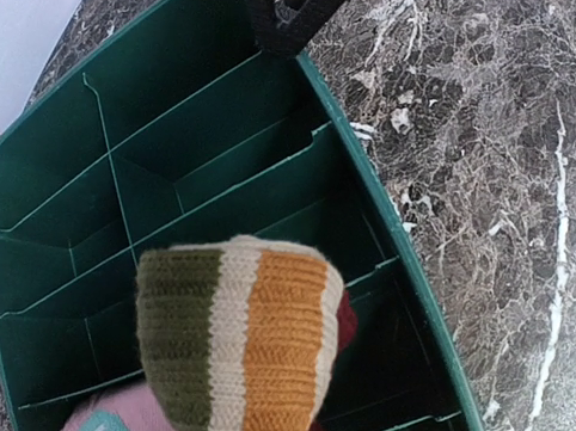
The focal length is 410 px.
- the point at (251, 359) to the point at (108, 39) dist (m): 0.215
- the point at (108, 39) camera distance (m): 0.211
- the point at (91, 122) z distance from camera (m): 0.253
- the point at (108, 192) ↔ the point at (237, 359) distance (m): 0.208
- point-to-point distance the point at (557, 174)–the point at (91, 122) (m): 0.292
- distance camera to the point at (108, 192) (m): 0.246
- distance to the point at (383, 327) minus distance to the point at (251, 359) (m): 0.136
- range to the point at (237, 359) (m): 0.072
